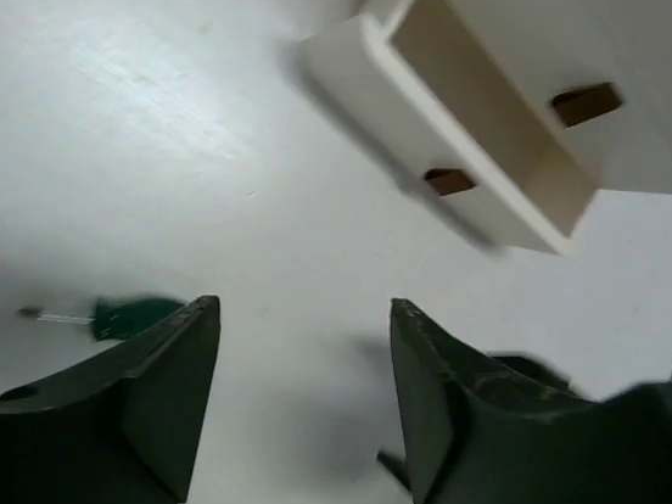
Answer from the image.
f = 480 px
The surface at <538, 197> is more remote from the camera than the surface at <84, 266> by 8.7 centimetres.
The surface at <128, 79> is more remote from the camera than the surface at <503, 376> by 18.8 centimetres.
The surface at <303, 222> is more remote from the camera than the surface at <133, 434> by 26.8 centimetres.
The distance between the lens and the surface at <543, 113> is 33.8 centimetres.
The estimated distance from the surface at <84, 266> to the surface at <128, 79> is 11.3 centimetres.
